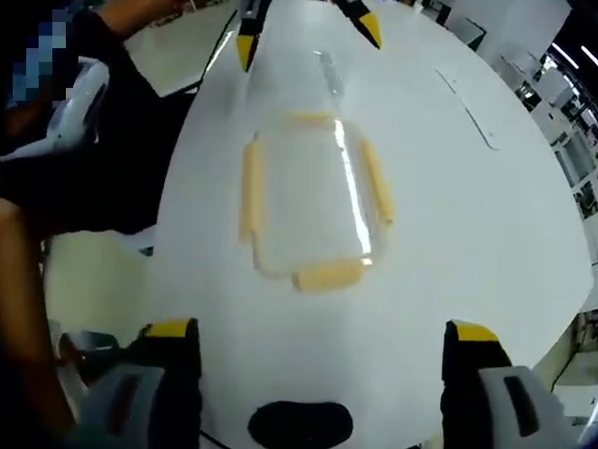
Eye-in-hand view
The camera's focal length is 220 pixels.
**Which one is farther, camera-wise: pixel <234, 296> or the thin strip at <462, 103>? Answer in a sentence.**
Between the thin strip at <462, 103> and pixel <234, 296>, the one that lies farther from the camera is the thin strip at <462, 103>.

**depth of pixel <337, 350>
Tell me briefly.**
Pixel <337, 350> has a depth from the camera of 18.7 cm.

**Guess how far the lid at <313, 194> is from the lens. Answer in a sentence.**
Measured from the camera, the lid at <313, 194> is 24.5 cm away.

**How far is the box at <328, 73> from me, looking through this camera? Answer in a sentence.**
Measured from the camera, the box at <328, 73> is 34.6 cm away.

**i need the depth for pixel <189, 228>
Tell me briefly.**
Pixel <189, 228> appears at a camera distance of 22.9 cm.

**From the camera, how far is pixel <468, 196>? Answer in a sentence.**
From the look of it, pixel <468, 196> is 25.7 cm from the camera.

